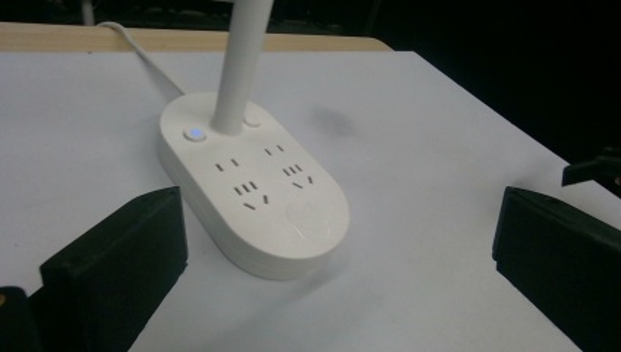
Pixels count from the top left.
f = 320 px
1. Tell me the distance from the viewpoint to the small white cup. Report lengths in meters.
not in frame
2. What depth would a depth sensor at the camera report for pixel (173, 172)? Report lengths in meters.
0.232
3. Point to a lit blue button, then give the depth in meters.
(195, 134), 0.235 m
